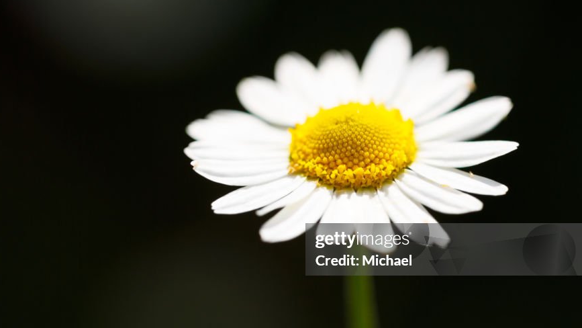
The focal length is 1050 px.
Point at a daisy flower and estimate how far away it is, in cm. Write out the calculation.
Pixel: (353, 142)
Edge pixels: (188, 156), (515, 142)
Apparent size = √((515 − 188)² + (156 − 142)²) = 327 px
Actual size ≈ 2.5 cm
Distance = focal length × actual size / apparent size = 1050 × 2.5 / 327 = 8.0 cm
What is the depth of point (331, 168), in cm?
7.8
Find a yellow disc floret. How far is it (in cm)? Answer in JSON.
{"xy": [353, 146], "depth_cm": 7.8}
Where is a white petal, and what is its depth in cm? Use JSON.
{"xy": [463, 152], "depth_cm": 7.7}
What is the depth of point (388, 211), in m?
0.073
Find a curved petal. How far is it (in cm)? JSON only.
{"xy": [235, 128], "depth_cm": 8.6}
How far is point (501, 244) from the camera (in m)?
0.079
